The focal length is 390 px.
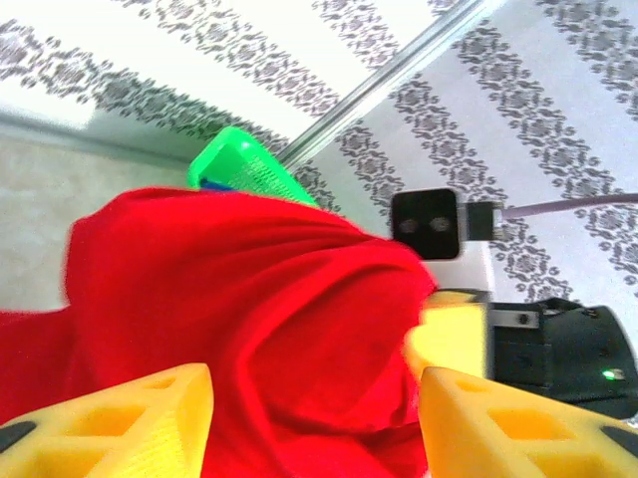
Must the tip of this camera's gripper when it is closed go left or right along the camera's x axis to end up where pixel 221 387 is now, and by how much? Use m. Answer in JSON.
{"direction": "left", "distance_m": 0.031}

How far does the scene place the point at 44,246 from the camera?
0.376 m

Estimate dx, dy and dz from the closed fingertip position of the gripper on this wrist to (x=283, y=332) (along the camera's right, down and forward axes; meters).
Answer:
(-0.011, -0.002, 0.047)

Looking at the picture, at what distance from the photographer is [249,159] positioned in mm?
664

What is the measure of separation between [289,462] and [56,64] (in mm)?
471

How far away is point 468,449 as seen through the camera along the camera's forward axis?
0.220ft

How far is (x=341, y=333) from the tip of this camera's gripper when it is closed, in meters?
0.048

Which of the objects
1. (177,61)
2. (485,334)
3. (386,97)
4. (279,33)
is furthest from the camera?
(386,97)

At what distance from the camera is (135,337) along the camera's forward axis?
14.1 cm

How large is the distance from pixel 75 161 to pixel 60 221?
0.097 meters

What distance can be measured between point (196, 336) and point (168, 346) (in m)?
0.011

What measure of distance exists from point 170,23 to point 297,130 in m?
0.368

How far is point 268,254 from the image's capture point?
156mm

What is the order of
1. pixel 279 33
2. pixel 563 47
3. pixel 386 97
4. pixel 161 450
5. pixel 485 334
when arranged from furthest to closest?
pixel 386 97
pixel 563 47
pixel 279 33
pixel 485 334
pixel 161 450

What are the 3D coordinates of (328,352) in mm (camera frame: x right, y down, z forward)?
(6, 39, 140)

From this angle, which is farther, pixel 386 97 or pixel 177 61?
pixel 386 97

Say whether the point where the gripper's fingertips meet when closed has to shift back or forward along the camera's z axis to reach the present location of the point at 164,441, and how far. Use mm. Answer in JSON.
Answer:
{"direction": "back", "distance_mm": 27}

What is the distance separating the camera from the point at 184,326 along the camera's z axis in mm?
143

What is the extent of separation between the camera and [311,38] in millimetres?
574

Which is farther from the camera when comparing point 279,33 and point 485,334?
point 279,33

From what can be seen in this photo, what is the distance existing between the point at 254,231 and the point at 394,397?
0.084 m

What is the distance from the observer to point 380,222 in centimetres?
76.4

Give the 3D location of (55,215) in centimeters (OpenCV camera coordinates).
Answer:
(-26.7, -2.8, 40.4)

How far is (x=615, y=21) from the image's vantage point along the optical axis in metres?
0.581

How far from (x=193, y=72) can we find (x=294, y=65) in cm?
16.3

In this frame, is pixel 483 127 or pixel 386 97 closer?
pixel 483 127

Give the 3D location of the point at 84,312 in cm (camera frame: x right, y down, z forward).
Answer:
(-7.9, 2.4, 13.5)
